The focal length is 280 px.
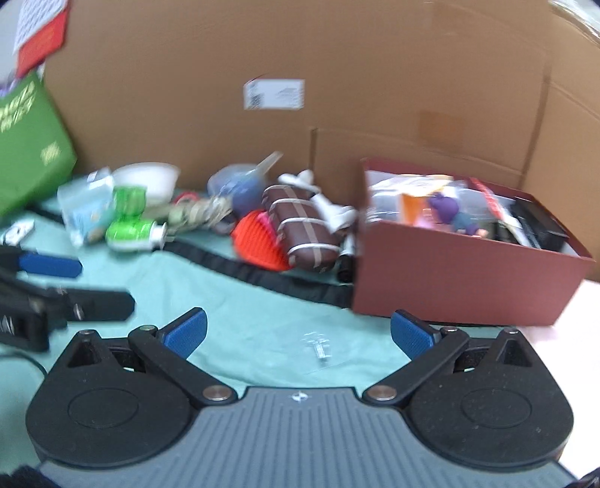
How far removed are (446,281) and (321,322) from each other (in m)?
0.123

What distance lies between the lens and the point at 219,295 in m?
0.270

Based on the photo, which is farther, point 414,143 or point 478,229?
point 414,143

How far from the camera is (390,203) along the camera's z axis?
0.250m

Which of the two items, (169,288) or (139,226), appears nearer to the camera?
(169,288)

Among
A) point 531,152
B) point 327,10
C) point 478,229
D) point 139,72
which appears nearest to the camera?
point 478,229

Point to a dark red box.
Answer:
[461, 285]

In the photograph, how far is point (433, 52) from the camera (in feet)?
0.867

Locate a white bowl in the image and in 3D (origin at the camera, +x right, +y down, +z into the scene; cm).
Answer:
(149, 178), at (-21.0, -9.6, 33.6)

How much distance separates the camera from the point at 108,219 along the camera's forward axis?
0.300m

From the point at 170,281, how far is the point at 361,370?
0.690 ft

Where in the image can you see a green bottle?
(131,233)

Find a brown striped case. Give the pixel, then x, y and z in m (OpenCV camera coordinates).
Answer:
[303, 233], at (0.002, -0.016, 0.294)

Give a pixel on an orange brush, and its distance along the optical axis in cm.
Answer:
[259, 244], 33.3 cm

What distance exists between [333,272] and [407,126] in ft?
0.712

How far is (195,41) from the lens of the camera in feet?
0.995

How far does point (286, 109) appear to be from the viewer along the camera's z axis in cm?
34.8

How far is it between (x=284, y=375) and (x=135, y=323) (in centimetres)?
14.5

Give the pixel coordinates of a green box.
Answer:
(26, 149)

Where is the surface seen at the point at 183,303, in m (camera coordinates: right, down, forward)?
(-0.116, 0.054, 0.253)

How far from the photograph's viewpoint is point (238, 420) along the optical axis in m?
0.048

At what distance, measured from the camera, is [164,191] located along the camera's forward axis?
362 mm

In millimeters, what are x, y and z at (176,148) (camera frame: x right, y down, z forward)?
(-207, -164, 409)
